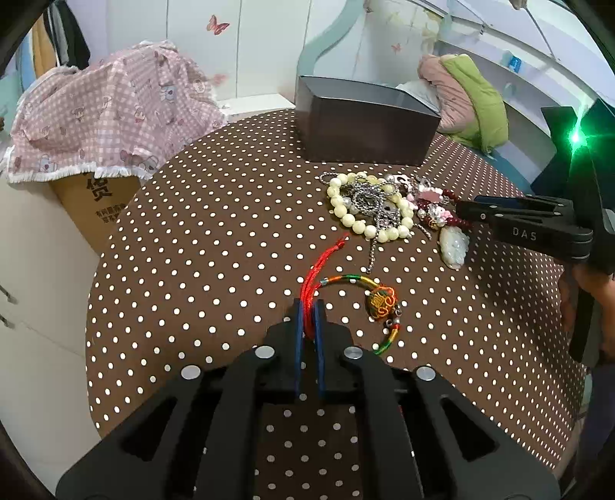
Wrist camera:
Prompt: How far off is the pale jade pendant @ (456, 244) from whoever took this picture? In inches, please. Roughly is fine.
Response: 7

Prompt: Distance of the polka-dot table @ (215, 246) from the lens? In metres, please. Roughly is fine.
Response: 0.15

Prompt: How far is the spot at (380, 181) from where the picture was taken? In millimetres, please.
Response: 190

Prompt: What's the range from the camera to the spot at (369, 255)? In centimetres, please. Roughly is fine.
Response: 16

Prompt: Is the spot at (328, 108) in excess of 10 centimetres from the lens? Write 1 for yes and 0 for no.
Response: 1

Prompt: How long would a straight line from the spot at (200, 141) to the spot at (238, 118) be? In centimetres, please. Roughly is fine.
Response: 98

